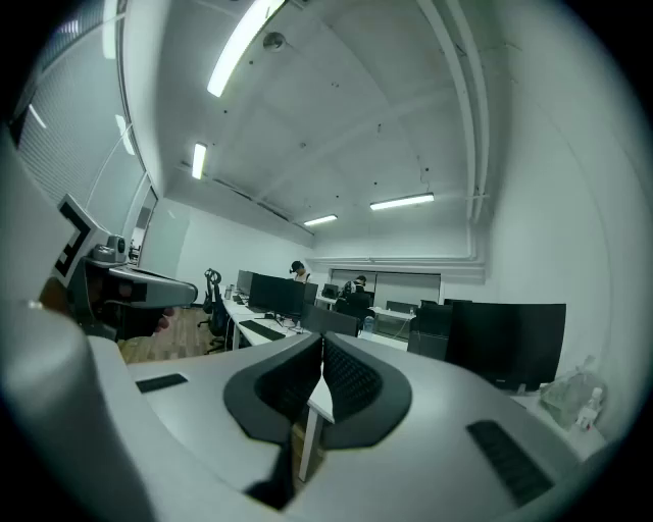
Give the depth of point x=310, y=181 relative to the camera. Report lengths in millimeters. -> Roughly 3426 mm from the viewpoint.
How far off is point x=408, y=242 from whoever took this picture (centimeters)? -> 357 cm, roughly.
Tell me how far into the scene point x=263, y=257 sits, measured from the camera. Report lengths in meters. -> I'd say 4.67 m.
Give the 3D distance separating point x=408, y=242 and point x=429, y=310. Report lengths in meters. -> About 2.62 m apart.
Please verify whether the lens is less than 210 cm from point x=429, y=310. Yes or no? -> Yes
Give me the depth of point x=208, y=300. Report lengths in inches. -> It's about 77 in away.
